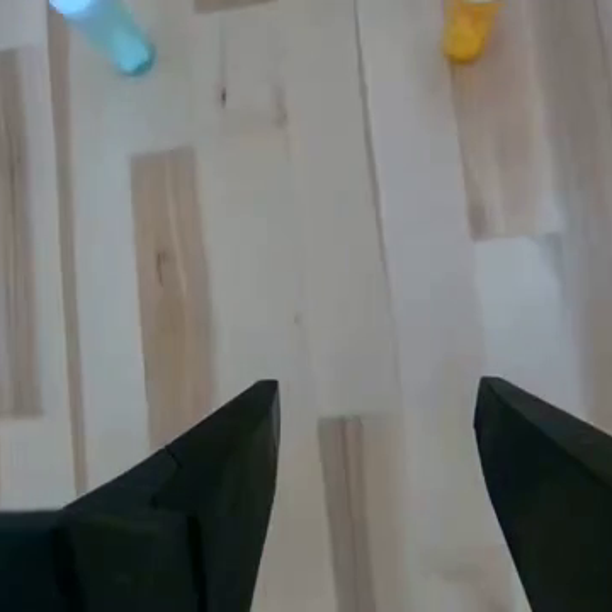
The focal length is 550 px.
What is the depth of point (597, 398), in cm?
26.4
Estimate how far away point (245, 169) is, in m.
0.294
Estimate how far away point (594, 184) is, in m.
0.271
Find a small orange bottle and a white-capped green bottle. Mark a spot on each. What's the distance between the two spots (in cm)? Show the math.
Small orange bottle: at (463, 31), depth ≈ 26.2 cm
White-capped green bottle: at (126, 48), depth ≈ 28.7 cm
Difference across the image ≈ 17.0 cm
Depth difference = 28.7 − 26.2 = 2.5 cm
Straight-line distance = √(difference across the image² + depth difference²) = √(17.0² + 2.5²) = 17.2 cm
